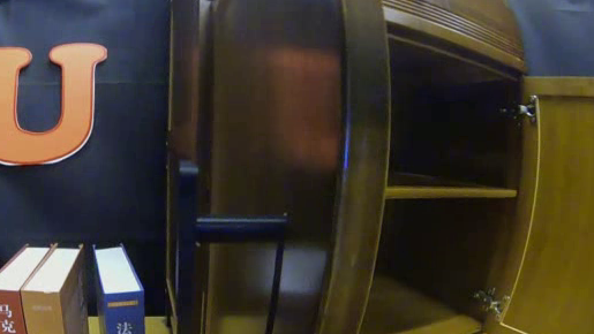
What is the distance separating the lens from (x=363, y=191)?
100 mm

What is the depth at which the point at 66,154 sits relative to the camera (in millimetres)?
633

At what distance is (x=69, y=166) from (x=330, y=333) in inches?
28.15

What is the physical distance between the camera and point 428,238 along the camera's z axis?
769mm

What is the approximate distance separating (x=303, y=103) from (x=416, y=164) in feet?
2.47

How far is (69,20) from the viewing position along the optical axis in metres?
0.62

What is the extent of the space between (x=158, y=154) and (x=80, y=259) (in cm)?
40.7

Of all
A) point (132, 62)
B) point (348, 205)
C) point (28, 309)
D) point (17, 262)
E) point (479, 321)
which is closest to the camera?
point (348, 205)

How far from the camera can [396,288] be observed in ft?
2.54

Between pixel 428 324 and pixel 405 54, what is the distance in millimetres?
507

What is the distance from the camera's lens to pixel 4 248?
0.57 m

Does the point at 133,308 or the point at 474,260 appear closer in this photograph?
the point at 133,308

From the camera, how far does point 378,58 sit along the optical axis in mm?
100

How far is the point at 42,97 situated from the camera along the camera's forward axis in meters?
0.60

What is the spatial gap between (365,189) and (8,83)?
76.7 cm

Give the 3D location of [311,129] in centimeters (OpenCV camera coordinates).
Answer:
(0.5, -1.3, 11.6)

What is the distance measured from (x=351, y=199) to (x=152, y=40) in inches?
30.42

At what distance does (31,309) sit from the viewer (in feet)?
0.79

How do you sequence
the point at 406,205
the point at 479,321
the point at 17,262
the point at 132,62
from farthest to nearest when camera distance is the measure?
the point at 406,205 > the point at 132,62 > the point at 479,321 > the point at 17,262

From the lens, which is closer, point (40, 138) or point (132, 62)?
point (40, 138)

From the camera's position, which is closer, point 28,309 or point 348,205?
point 348,205

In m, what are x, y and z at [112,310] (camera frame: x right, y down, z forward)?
(-0.160, 0.147, 0.275)

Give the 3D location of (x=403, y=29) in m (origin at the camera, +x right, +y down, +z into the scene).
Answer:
(0.140, -0.189, 0.413)
